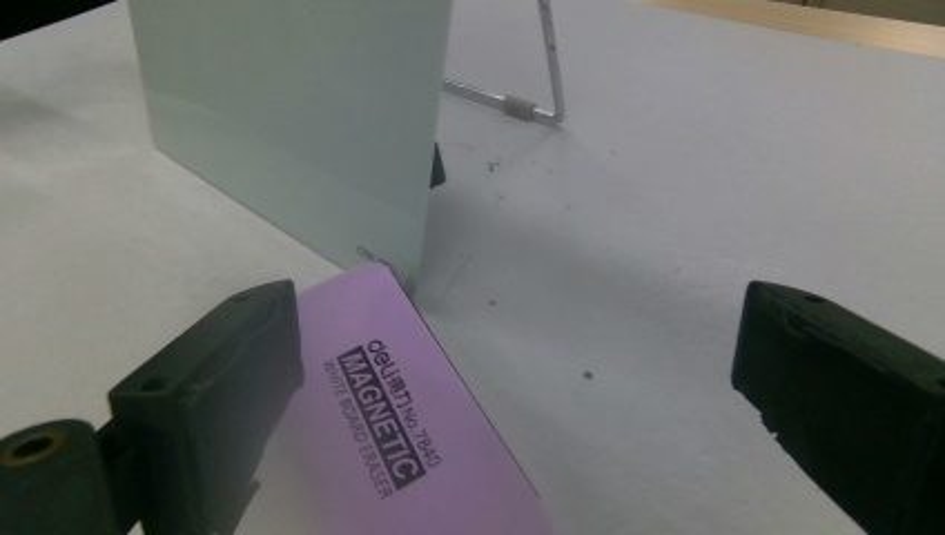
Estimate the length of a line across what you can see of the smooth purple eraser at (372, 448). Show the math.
Actual span ≈ 4.9 cm
Endpoints: (312, 488), (465, 387)
Apparent span = √((465 − 312)² + (488 − 387)²) = 183 px
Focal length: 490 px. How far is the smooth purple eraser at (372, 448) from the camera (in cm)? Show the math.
Depth = focal length × actual span ÷ apparent span = 490 × 4.9 ÷ 183 = 13.1 cm
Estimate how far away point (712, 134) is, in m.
0.26
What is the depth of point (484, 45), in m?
0.35
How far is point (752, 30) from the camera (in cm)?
33.2
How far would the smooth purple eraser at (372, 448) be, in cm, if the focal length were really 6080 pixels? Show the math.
Depth = focal length × actual span ÷ apparent span = 6080 × 4.9 ÷ 183 = 162.8 cm
